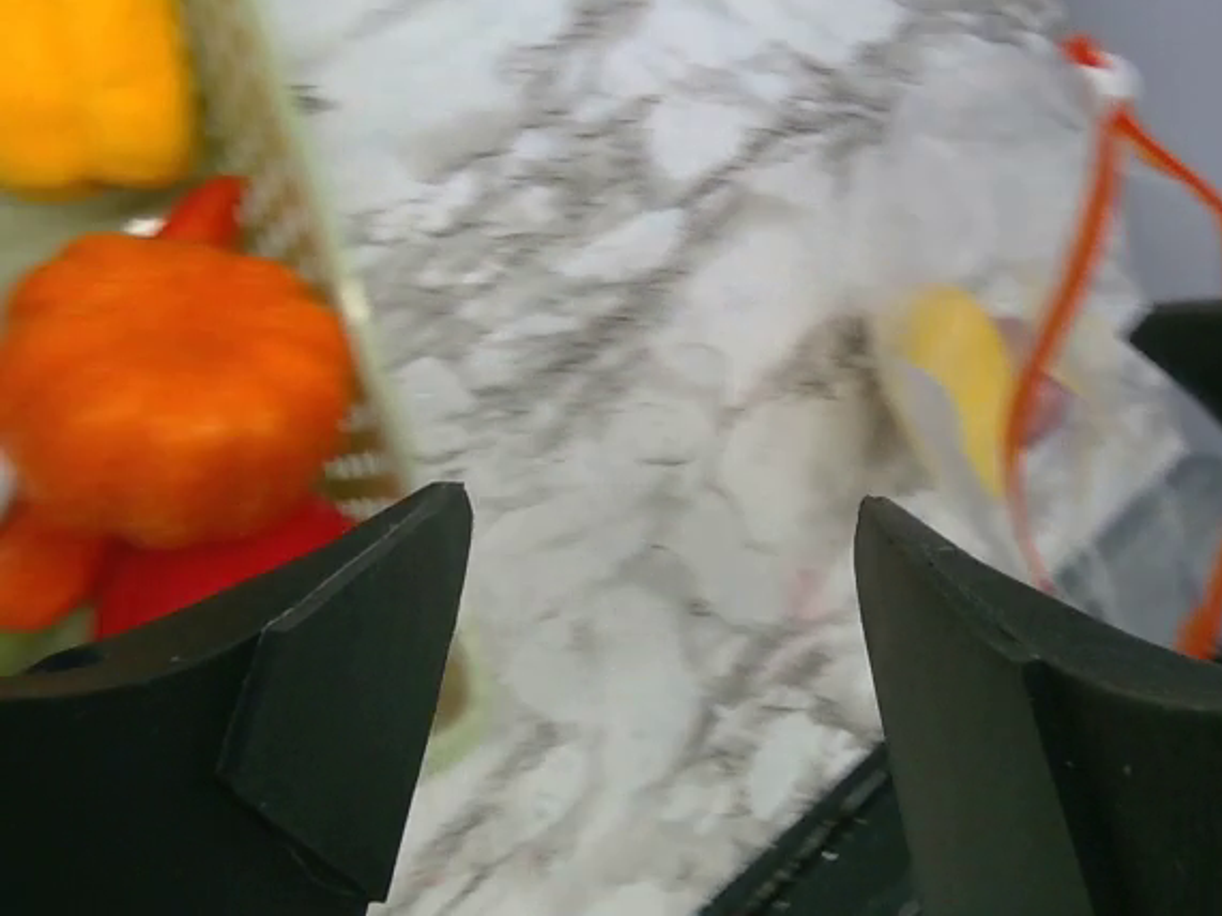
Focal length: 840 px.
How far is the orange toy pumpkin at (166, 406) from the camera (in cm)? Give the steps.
Actual span ≈ 7.5 cm
Endpoints: (134, 542), (205, 246)
Apparent span = √((205 − 134)² + (542 − 246)²) = 304 px
Distance = focal length × actual span ÷ apparent span = 840 × 7.5 ÷ 304 = 20.7 cm
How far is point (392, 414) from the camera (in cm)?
23.8
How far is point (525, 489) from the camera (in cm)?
34.8
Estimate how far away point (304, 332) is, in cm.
21.5
